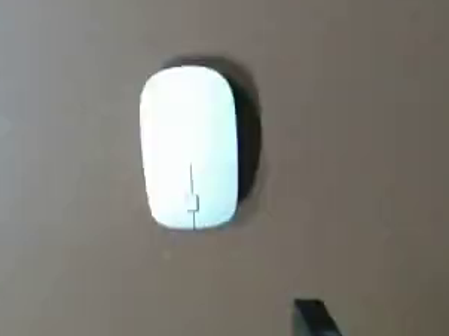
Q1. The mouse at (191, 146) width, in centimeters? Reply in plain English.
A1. The real width of the mouse at (191, 146) is roughly 6.1 centimeters.

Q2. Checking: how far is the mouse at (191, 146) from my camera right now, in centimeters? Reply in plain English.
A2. The mouse at (191, 146) lies at roughly 36.1 centimeters from the camera.

